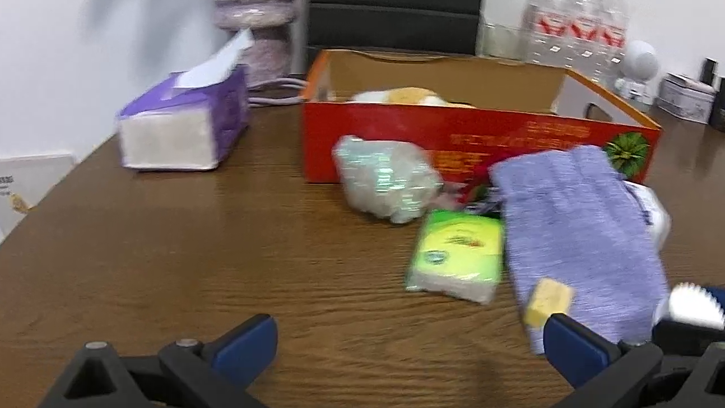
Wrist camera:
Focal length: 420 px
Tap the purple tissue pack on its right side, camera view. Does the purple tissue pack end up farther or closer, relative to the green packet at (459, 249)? farther
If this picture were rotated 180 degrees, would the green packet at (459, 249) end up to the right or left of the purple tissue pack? left
